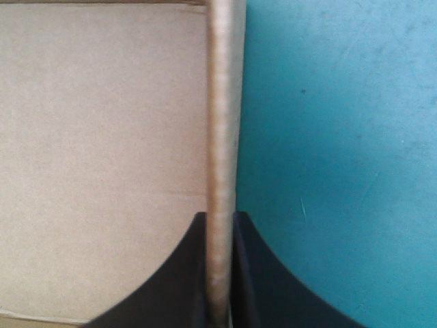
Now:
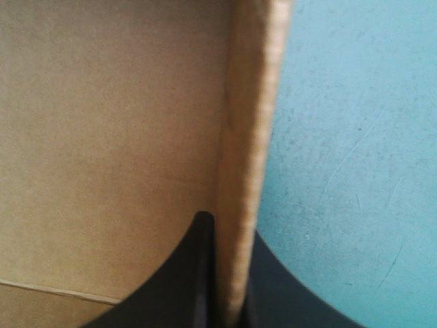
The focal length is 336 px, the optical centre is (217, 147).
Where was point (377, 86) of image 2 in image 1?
[333, 12]
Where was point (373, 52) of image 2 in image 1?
out of view
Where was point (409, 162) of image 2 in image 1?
[389, 149]
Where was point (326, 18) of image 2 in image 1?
out of view
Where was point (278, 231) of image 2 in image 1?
hidden
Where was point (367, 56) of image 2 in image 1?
out of view
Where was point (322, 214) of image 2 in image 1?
hidden
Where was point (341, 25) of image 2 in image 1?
out of view
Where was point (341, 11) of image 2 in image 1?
out of view
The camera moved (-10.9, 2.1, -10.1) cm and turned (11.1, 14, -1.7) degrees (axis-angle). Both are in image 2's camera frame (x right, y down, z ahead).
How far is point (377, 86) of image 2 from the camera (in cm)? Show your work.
Same point in image 1: (333, 12)
Lens distortion: small
Corrected for the turn = (333, 12) rotated by (-11.1, -14, 1.7) degrees = (245, 90)
Shift in x = 245 - 377 = -132 px
Pixels from centre = 245 - 217 = 28 px
Depth = (focal length * move right - pixels from centre * move ahead) / shift = (336 * (-10.9) - 28 * (-10.1)) / (-132) = (-3662.4 - (-282.8)) / (-132) = -3379.6 / (-132) = 25.6 cm
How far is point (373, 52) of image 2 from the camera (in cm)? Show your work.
Same point in image 1: out of view, so can't triangulate
Estimated depth: about 25.9 cm
